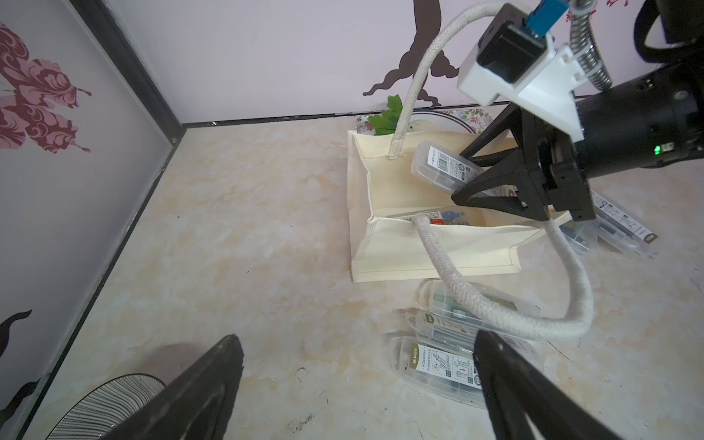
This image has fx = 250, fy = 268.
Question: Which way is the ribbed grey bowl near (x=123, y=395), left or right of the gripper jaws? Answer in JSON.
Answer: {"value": "left"}

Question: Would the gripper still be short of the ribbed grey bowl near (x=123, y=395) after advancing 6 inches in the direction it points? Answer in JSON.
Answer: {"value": false}

